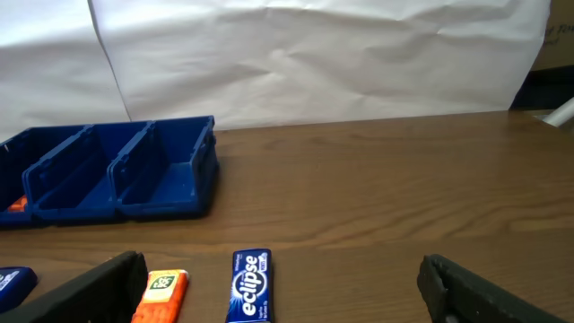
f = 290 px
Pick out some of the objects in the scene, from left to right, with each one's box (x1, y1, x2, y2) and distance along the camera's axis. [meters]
blue plastic bin: [0, 126, 83, 226], 0.430 m
blue plastic bin: [24, 122, 149, 223], 0.402 m
blue plastic bin: [110, 117, 219, 218], 0.493 m
orange tic tac box: [132, 269, 188, 323], 0.257 m
blue eclipse gum pack: [226, 249, 273, 323], 0.248 m

